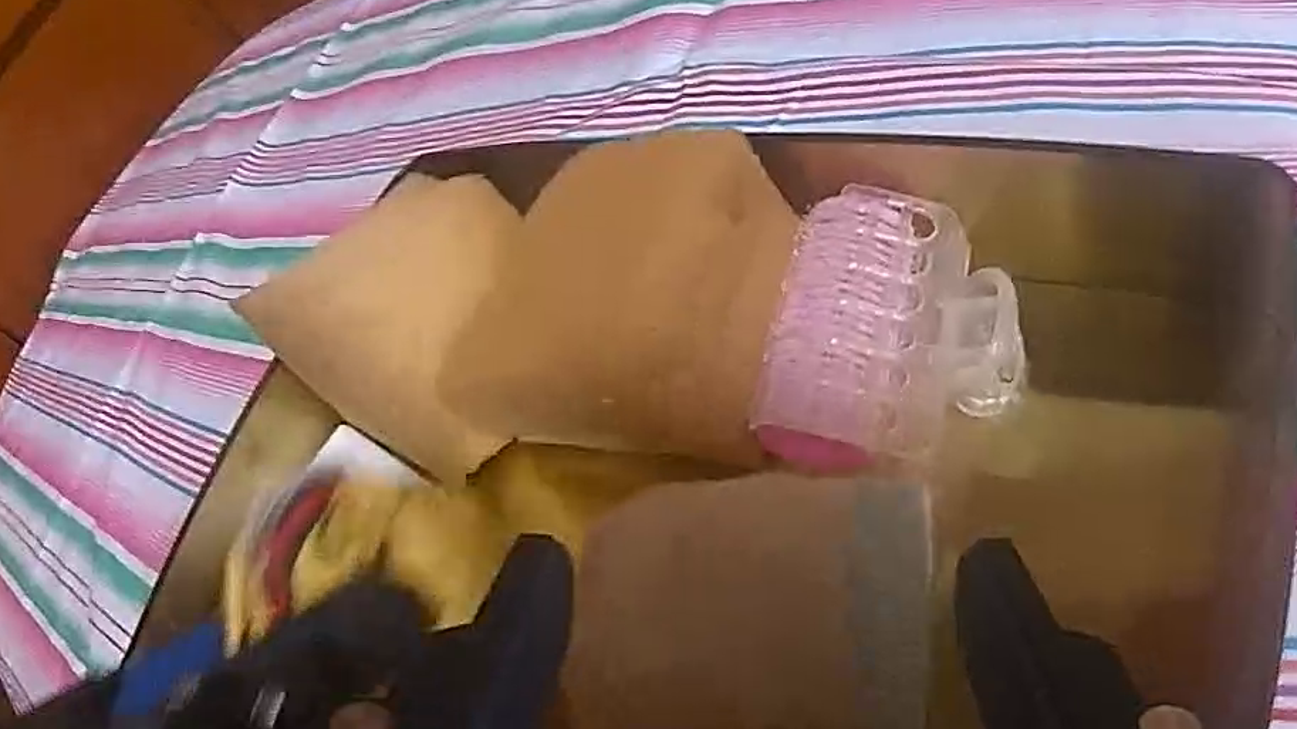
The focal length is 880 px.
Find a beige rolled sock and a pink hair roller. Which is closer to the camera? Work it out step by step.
Beige rolled sock: pixel (749, 623), depth ≈ 15.2 cm
Pink hair roller: pixel (863, 324), depth ≈ 19.4 cm
Compare the depths: 15.2 < 19.4
Closer: beige rolled sock
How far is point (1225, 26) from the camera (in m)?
0.239
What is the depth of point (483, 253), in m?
0.237
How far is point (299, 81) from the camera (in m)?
0.518
